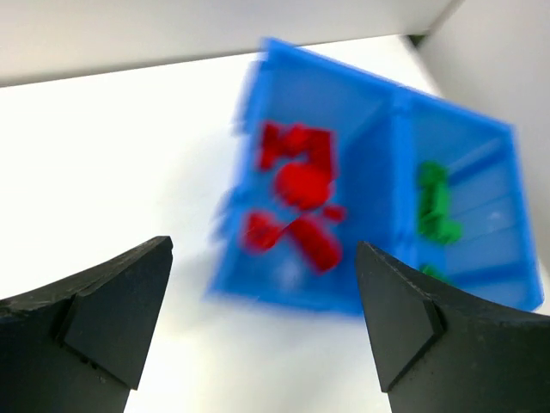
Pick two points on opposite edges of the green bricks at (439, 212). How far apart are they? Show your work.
Real span ≈ 11.0 cm
Edges: (439, 163), (439, 244)
Span in the image = 244 - 163 = 81 px
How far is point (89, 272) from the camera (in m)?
0.10
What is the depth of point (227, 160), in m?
0.39
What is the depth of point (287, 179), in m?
0.37
